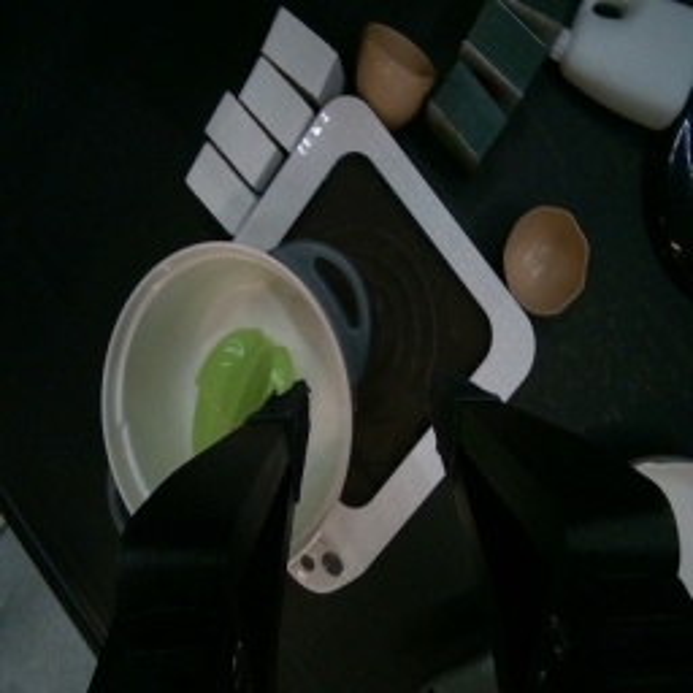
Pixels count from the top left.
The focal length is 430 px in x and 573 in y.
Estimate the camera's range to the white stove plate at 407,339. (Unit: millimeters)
240
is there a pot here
Yep.
